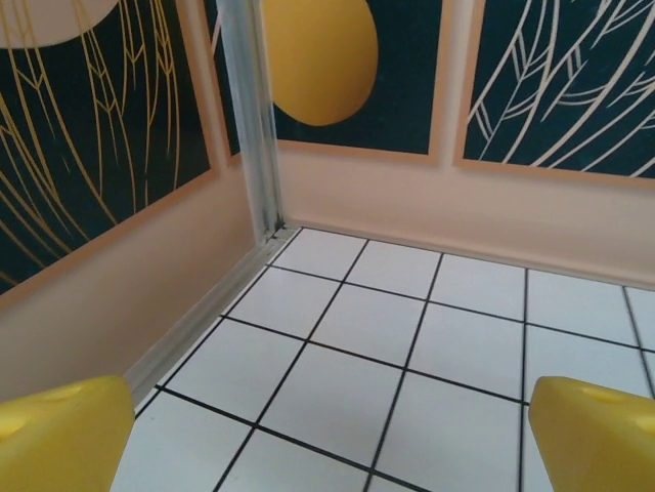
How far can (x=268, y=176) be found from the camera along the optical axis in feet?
1.962

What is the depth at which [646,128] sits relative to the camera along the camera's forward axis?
1.314 feet

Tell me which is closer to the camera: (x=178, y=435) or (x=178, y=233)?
(x=178, y=435)

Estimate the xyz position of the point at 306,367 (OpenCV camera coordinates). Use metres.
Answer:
(-0.018, 0.111, 0.378)

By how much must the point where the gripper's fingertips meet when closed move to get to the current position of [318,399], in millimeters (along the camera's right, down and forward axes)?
(-7, 96, 254)

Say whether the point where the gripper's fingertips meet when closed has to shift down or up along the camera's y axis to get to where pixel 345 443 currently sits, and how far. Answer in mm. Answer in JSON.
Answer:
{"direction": "down", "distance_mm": 117}

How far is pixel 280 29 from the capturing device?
0.495m

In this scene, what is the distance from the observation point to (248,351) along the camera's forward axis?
39.8 cm

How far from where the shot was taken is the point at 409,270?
0.494 meters

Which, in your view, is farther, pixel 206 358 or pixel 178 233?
pixel 178 233

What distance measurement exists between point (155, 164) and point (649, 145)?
511 millimetres

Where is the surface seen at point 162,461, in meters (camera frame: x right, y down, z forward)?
(-0.125, 0.164, 0.308)

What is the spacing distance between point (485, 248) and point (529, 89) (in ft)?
0.653

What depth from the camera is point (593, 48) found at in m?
0.385

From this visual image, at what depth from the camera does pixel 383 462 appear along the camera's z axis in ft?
0.982

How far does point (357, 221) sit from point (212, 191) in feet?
0.690

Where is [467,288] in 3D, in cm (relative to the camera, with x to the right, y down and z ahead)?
(16.2, 4.6, 46.1)

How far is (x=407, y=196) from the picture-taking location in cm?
54.4

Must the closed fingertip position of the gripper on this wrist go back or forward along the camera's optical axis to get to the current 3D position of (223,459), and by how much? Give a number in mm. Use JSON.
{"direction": "forward", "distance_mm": 213}

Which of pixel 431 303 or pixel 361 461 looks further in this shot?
pixel 431 303

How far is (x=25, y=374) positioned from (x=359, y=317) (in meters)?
0.301

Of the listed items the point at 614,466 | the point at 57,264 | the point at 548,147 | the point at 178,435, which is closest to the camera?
the point at 614,466

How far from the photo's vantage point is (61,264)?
1.148ft

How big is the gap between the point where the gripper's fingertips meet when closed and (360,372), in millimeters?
289

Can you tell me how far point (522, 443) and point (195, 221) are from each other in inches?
16.05

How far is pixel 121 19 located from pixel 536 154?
0.445 metres

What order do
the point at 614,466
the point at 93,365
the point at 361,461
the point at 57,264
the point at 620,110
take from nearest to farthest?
the point at 614,466
the point at 361,461
the point at 57,264
the point at 93,365
the point at 620,110
